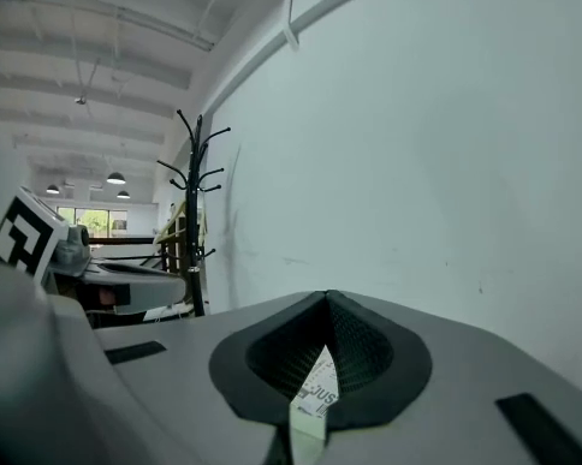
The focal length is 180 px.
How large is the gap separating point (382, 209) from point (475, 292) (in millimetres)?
293

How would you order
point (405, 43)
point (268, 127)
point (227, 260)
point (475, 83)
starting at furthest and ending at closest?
point (227, 260)
point (268, 127)
point (405, 43)
point (475, 83)

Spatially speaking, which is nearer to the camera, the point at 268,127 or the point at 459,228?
the point at 459,228

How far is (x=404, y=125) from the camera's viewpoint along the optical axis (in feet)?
1.141

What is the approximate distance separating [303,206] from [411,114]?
43.3 cm

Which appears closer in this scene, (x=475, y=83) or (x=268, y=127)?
(x=475, y=83)

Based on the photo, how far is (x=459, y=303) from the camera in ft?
0.958

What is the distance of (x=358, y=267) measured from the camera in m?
0.476

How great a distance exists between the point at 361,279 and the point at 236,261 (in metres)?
0.721

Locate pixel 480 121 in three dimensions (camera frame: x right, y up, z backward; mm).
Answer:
(405, 230, -216)

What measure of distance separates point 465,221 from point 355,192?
0.286 meters

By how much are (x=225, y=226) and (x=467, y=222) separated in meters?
1.120

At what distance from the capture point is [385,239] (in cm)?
41.7

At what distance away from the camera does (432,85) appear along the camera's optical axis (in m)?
0.274

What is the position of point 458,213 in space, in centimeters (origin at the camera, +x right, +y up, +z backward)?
(35.3, 2.9, -28.7)

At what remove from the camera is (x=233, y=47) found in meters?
1.123

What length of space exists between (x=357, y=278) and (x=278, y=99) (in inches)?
32.09

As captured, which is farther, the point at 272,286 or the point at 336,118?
the point at 272,286

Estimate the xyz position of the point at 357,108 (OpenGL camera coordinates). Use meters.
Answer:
(0.189, 0.367, -0.437)

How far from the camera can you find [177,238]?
2.335 m

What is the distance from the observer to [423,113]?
0.307 m

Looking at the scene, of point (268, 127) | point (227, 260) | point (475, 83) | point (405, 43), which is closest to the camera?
point (475, 83)

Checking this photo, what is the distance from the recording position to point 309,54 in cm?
56.0
